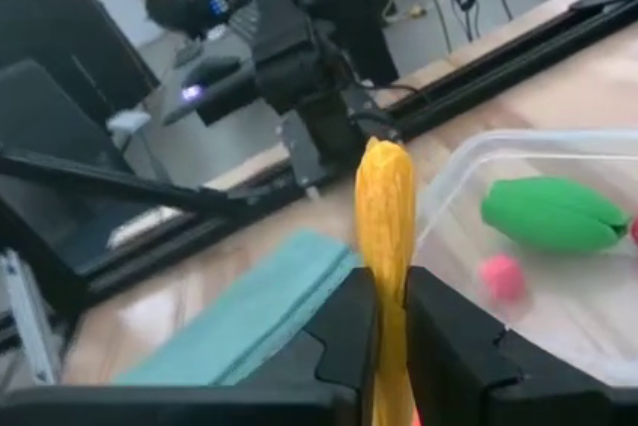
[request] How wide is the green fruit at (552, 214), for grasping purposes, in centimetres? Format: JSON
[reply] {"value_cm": 5.0}
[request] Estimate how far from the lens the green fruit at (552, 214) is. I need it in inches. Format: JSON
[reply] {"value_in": 12.2}
